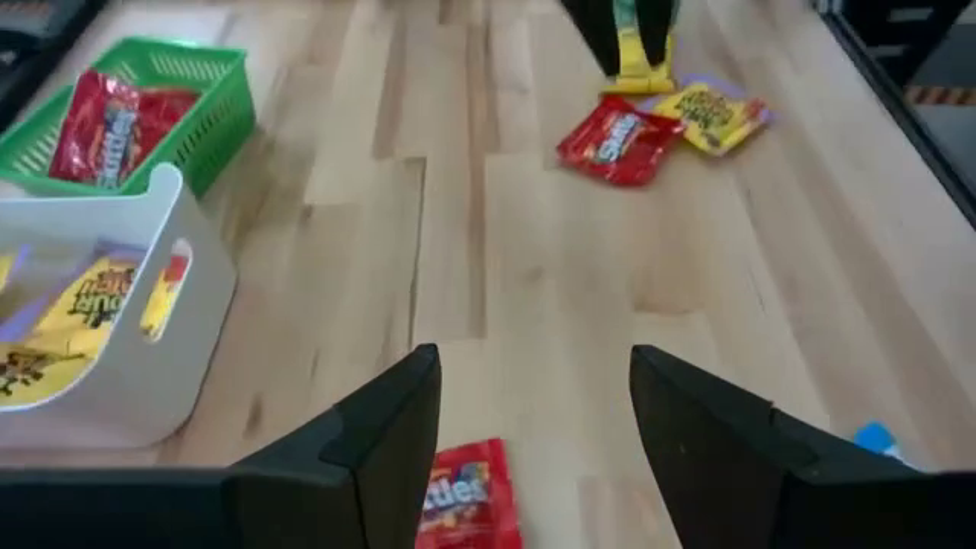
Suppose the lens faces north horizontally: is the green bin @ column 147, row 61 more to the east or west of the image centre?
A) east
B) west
B
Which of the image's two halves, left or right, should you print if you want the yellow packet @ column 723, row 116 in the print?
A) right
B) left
A
